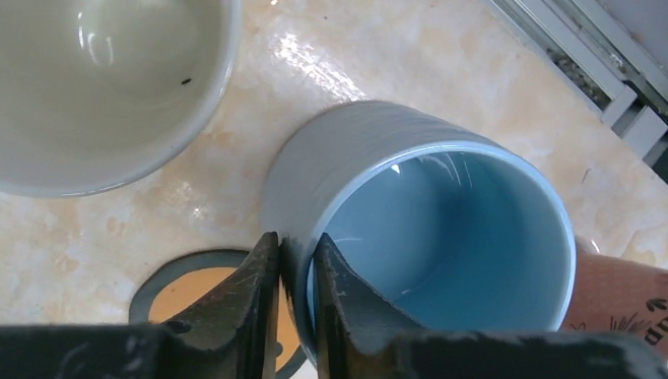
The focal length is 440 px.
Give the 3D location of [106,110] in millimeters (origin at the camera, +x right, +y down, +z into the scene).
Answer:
(-89, -31, 166)

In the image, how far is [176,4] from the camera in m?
0.18

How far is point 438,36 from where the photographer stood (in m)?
0.20

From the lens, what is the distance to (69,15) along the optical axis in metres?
0.17

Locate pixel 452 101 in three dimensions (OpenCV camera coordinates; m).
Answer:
(0.056, -0.042, 0.212)

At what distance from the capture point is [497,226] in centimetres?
17.2

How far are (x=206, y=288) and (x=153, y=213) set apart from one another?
43 mm

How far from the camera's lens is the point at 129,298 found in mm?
204

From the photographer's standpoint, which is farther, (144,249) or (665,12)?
(665,12)

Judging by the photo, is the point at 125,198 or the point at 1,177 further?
the point at 125,198

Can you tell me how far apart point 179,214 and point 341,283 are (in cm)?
12.5

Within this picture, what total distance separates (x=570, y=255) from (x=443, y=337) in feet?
0.42

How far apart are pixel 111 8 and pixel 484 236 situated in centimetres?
17.8

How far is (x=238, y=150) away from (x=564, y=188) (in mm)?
170

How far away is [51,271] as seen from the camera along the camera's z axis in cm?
19.4

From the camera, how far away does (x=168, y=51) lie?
0.593 feet

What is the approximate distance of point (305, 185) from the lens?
0.14 metres

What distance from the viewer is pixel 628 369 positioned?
0.111 ft

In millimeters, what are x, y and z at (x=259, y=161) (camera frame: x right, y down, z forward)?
(-35, -13, 201)

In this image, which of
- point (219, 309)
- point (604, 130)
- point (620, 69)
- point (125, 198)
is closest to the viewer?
point (219, 309)

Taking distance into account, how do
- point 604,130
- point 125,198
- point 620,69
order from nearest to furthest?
point 125,198 → point 604,130 → point 620,69

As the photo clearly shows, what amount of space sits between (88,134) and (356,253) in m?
0.12

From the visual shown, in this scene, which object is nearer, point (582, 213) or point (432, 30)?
point (432, 30)
